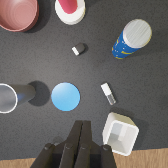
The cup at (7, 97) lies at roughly 0.313 m from the camera.
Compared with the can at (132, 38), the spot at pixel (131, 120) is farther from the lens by 0.122 m.
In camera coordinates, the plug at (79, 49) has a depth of 0.305 m.
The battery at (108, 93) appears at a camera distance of 0.306 m.
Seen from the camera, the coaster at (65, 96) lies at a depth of 0.341 m.
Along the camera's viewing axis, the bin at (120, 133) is 0.332 m out.
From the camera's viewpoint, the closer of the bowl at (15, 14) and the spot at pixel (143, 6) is the spot at pixel (143, 6).
